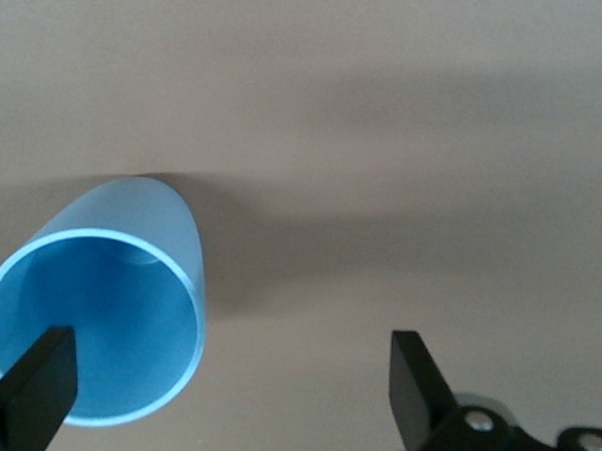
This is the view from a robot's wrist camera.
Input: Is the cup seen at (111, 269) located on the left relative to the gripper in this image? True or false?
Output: True.
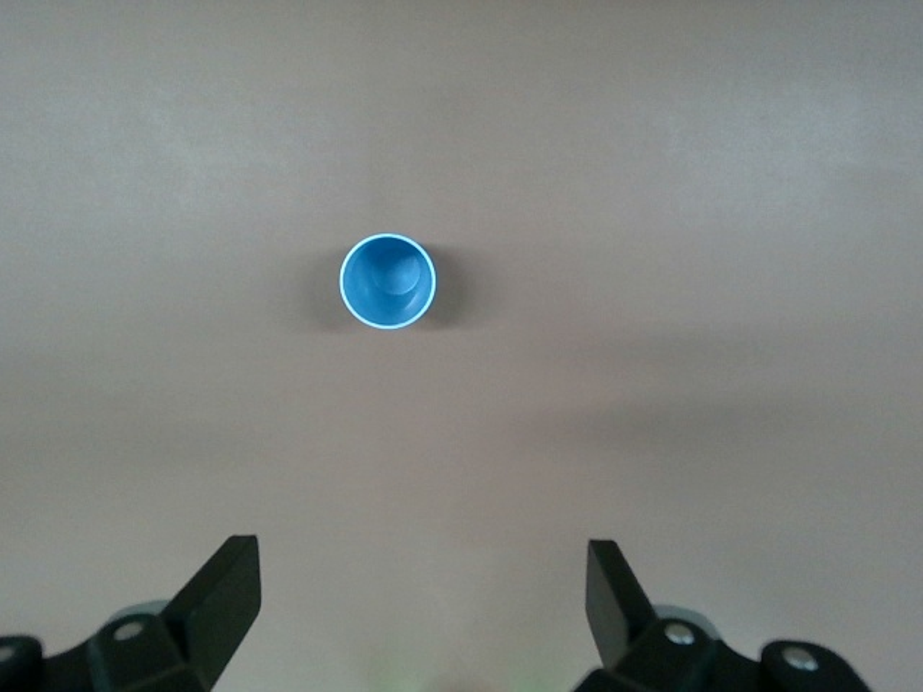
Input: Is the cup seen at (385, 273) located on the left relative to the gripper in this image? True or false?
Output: True.
